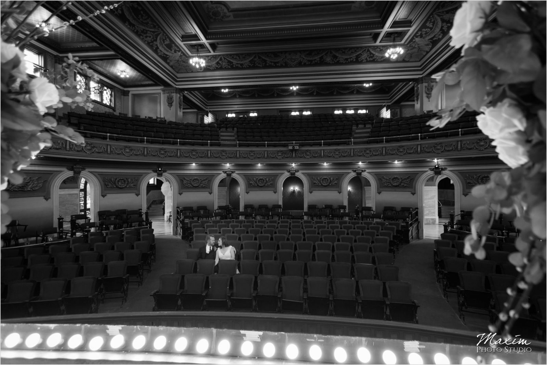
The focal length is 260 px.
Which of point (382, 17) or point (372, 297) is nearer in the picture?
point (372, 297)

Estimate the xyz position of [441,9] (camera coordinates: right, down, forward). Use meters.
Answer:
(7.32, -7.54, 11.30)

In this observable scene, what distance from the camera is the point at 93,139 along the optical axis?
11297 mm

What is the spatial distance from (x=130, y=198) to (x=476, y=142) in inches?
634

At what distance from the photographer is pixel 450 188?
786 inches

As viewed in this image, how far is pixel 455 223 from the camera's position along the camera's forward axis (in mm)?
10328

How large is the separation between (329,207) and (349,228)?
16.8 ft

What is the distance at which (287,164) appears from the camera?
1552 cm

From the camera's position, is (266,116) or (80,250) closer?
(80,250)

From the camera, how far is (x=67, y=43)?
44.3ft

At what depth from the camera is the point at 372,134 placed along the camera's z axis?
14.9 meters

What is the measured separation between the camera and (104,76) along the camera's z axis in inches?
662

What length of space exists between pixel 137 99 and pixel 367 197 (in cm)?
1821

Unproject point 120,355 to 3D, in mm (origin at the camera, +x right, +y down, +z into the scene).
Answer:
(-931, 1056, 1580)

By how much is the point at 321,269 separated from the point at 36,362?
5.03 m

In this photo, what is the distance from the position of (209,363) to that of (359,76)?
57.9 ft

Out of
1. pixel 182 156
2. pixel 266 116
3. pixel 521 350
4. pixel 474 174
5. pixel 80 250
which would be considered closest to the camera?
pixel 521 350

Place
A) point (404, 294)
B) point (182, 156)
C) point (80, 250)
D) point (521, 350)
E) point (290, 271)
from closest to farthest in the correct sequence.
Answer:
point (521, 350), point (404, 294), point (290, 271), point (80, 250), point (182, 156)

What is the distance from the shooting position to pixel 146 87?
60.2 ft

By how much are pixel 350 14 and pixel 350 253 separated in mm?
11909

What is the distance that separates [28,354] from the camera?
1562mm

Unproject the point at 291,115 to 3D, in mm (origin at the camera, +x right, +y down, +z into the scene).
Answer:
(1487, -5702, 21875)

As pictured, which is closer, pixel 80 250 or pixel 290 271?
pixel 290 271
